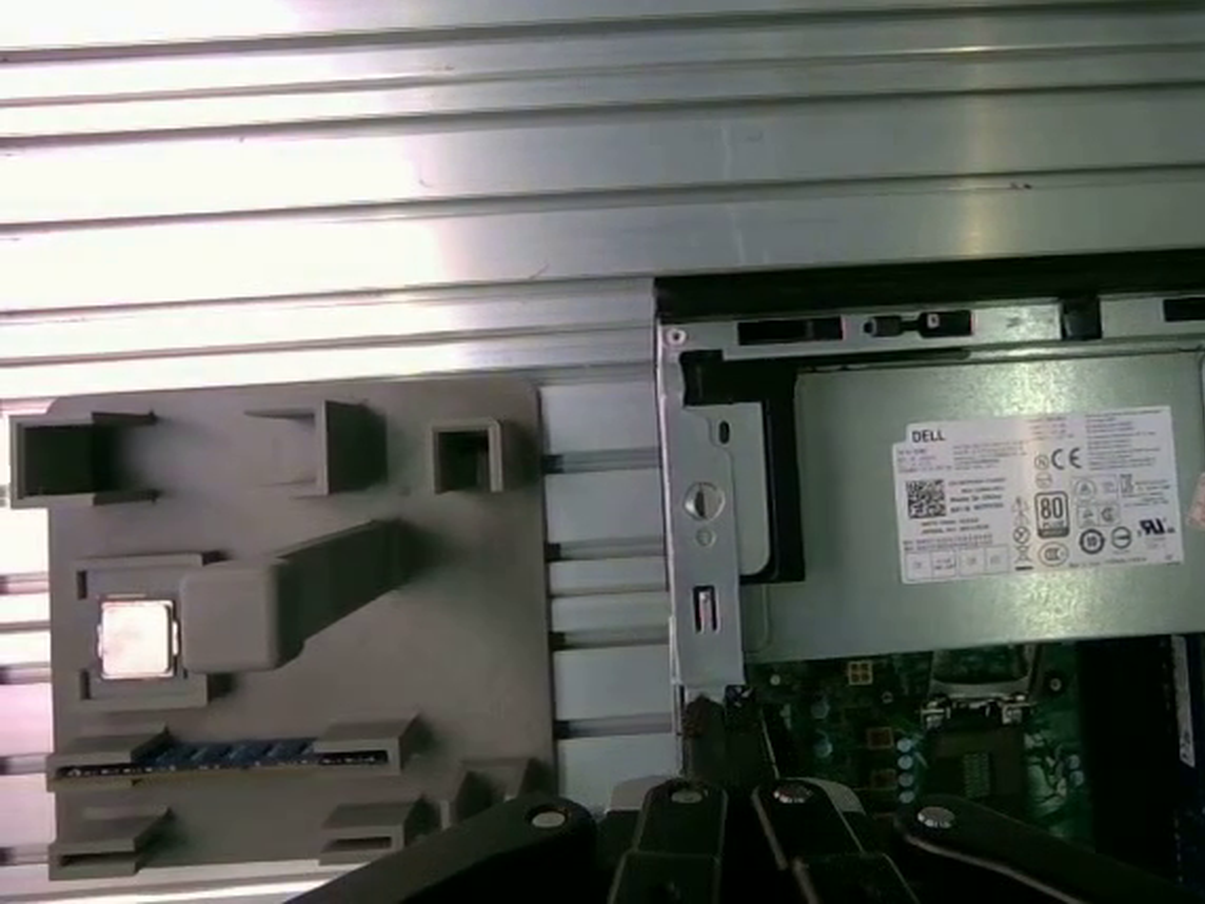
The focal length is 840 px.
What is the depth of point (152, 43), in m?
0.382
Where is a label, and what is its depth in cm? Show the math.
Pixel: (1014, 494)
Opposite edges: (898, 504), (1175, 485)
Span in pixels = √((1175 - 898)² + (504 - 485)²) = 278 px
True span ≈ 7.6 cm
Depth = focal length · true span / span in pixels = 840 · 7.6 / 278 = 23.0 cm
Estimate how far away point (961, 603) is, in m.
0.222
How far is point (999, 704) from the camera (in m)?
0.358
